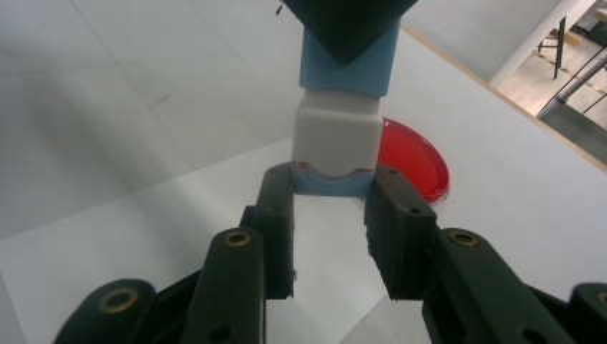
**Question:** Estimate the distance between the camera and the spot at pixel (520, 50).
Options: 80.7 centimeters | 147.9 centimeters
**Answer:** 147.9 centimeters

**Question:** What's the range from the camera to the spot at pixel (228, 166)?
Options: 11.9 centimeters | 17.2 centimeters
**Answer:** 17.2 centimeters

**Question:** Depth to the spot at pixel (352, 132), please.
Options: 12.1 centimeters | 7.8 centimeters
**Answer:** 7.8 centimeters

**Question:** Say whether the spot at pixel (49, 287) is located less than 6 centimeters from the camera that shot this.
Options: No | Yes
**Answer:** No

